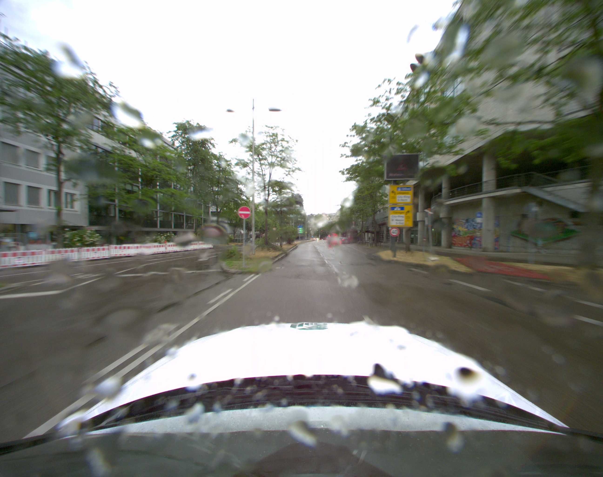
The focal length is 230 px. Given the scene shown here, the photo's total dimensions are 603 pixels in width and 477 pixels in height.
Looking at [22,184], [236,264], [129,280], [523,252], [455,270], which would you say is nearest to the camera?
[129,280]

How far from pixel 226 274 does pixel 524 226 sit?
21868mm

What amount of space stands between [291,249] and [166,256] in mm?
14506

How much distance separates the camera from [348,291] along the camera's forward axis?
6.63m

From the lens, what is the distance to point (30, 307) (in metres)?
5.52

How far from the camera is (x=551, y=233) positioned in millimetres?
15945

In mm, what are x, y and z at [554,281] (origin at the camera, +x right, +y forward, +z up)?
(8426, 7627, -1458)

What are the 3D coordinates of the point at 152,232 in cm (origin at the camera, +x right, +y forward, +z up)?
(-2431, 3573, 80)

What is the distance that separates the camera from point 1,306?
5621 mm

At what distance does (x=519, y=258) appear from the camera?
13079 millimetres

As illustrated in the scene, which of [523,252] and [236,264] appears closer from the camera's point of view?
[236,264]

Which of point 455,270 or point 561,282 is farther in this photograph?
point 455,270

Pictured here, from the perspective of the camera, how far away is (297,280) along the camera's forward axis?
28.0 feet

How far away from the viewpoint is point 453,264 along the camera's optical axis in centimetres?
1133

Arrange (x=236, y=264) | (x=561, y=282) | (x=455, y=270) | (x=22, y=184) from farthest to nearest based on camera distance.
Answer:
1. (x=22, y=184)
2. (x=236, y=264)
3. (x=455, y=270)
4. (x=561, y=282)

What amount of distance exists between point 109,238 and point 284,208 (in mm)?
22304

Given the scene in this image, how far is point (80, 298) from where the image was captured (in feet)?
20.9

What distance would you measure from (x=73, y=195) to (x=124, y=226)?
278 inches

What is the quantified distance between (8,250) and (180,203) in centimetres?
1561

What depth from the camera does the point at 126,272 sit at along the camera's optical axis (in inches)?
441

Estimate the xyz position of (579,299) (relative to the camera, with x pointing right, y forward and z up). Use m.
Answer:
(6.69, 5.51, -1.50)

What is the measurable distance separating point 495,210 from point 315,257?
15.3 meters

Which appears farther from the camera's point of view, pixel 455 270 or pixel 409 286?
pixel 455 270
